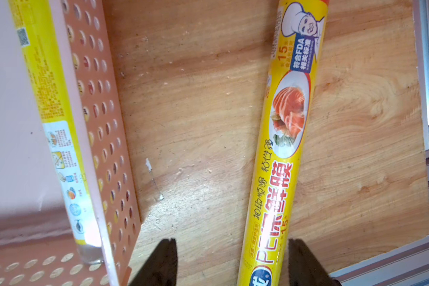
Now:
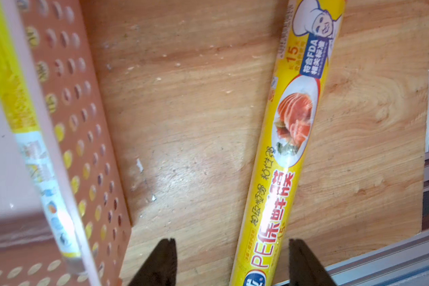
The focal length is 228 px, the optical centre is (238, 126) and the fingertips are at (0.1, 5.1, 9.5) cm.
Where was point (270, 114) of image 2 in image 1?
[266, 109]
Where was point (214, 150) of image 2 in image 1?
[218, 149]
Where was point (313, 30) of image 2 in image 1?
[300, 30]
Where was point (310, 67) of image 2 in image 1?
[299, 63]
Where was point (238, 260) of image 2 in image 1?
[244, 258]
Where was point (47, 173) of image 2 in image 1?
[70, 160]
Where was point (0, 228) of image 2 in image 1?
[18, 223]
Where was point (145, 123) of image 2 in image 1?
[154, 124]
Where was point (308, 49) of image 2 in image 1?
[296, 47]
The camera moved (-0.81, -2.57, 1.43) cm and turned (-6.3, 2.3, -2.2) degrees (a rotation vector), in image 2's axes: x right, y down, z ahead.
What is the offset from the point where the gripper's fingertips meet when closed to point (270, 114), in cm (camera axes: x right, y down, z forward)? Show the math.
Same point in image 1: (266, 109)
Lens distortion: small
With the camera's turn undone = (266, 109) rotated by (6.3, -2.3, 2.2) degrees = (258, 85)
Disparity in y = 85 - 114 = -29 px
Pixels from centre = 85 - 126 = -41 px
Depth = (focal length × move down - pixels from centre × move ahead) / disparity = (228 × (-2.57) - (-41) × 1.43) / (-29) = (-585.96 - (-58.63)) / (-29) = -527.33 / (-29) = 18.2 cm
Right of the camera = (x - centre x) × depth / focal length = (270 - 238) × 18.2 / 228 = 2.6 cm
Down from the camera = (y - centre y) × depth / focal length = (114 - 126) × 18.2 / 228 = -1.0 cm
Offset = (right, down, depth) - fingertips = (2.6, -1.0, 18.2) - (0.1, 5.1, 9.5) = (2.5, -6.1, 8.7) cm
Between the fingers? no
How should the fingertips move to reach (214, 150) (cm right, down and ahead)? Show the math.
Same point in image 1: (218, 149)
Lens distortion: small
With the camera's turn undone = (218, 149) rotated by (6.3, -2.3, 2.2) degrees = (208, 123)
Disparity in y = 123 - 150 = -27 px
Pixels from centre = 123 - 126 = -3 px
Depth = (focal length × move down - pixels from centre × move ahead) / disparity = (228 × (-2.57) - (-3) × 1.43) / (-27) = (-585.96 - (-4.29)) / (-27) = -581.67 / (-27) = 21.5 cm
Right of the camera = (x - centre x) × depth / focal length = (214 - 238) × 21.5 / 228 = -2.3 cm
Down from the camera = (y - centre y) × depth / focal length = (150 - 126) × 21.5 / 228 = 2.3 cm
Offset = (right, down, depth) - fingertips = (-2.3, 2.3, 21.5) - (0.1, 5.1, 9.5) = (-2.4, -2.8, 12.0) cm
Between the fingers? no
